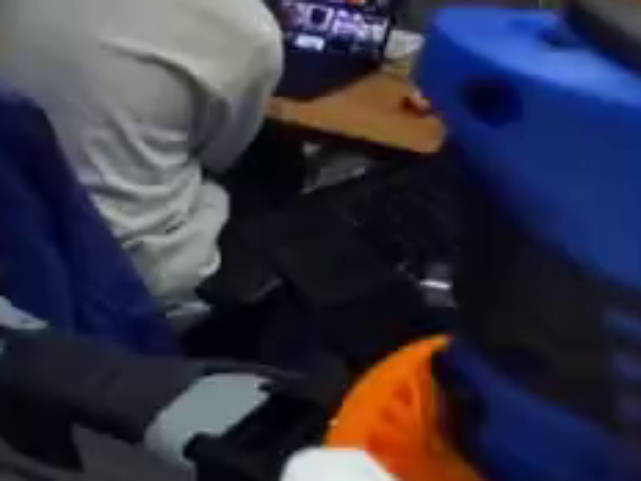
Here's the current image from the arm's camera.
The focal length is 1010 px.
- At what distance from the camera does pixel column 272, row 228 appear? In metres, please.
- About 1.103m
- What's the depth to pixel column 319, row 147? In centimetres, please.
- About 179.4cm
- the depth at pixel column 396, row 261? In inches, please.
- About 40.9in
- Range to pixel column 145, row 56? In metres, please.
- About 1.458m
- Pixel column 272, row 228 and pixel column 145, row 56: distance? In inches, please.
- About 18.0in
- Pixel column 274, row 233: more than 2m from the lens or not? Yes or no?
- No
